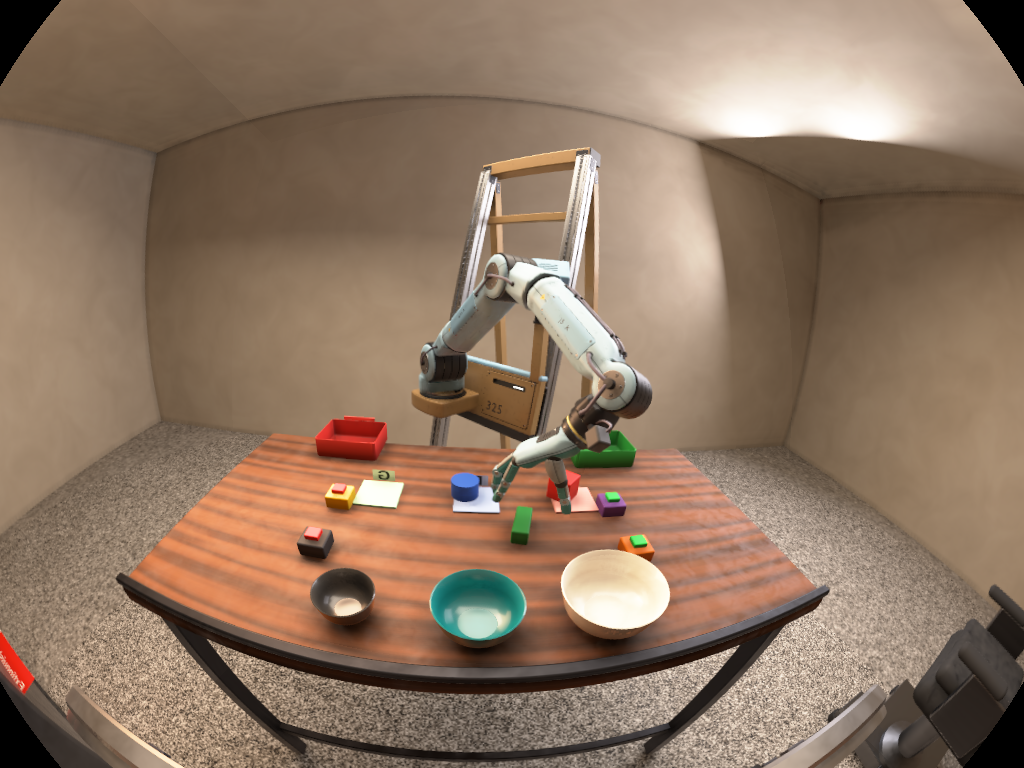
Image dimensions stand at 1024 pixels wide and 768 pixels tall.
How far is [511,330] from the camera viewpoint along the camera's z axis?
2.456 m

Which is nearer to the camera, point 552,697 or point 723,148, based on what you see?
point 552,697

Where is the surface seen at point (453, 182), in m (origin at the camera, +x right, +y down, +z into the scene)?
(-0.395, -1.360, 2.125)

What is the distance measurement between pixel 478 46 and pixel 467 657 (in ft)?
7.858

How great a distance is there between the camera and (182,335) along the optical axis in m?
2.166

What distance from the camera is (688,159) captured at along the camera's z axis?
2175 mm

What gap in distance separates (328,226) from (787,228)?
3855 millimetres

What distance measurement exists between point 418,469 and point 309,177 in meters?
2.416

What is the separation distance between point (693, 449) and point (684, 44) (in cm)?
303.5

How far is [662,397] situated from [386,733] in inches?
109.18

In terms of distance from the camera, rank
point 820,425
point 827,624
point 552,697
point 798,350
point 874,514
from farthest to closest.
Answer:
1. point 798,350
2. point 820,425
3. point 874,514
4. point 827,624
5. point 552,697

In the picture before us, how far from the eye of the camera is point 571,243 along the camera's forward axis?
967 millimetres

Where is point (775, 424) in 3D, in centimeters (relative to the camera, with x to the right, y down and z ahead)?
(269.3, 41.4, 294.4)

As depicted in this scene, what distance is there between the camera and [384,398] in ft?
8.232

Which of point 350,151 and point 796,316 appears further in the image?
point 796,316

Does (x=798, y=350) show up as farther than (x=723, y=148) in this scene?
Yes

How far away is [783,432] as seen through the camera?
9.808ft

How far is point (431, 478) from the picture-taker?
75.6 cm

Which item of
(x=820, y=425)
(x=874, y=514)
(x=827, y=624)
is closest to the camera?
(x=827, y=624)

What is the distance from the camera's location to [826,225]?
230.2cm

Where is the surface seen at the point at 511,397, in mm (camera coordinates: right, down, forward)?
(-1, 40, 1044)

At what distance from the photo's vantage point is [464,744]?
68.8 cm

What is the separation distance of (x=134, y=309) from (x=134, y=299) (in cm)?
9.2
